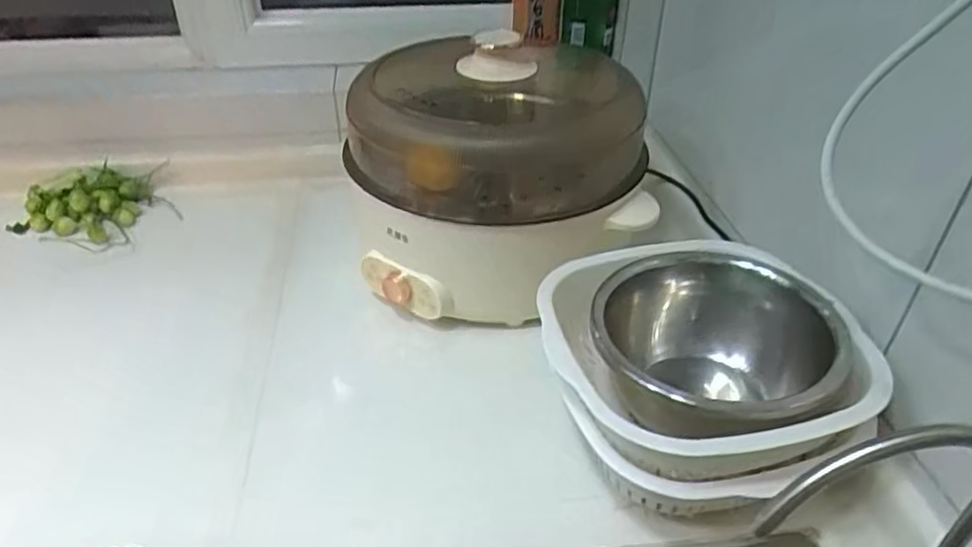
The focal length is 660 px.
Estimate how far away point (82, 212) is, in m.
0.822
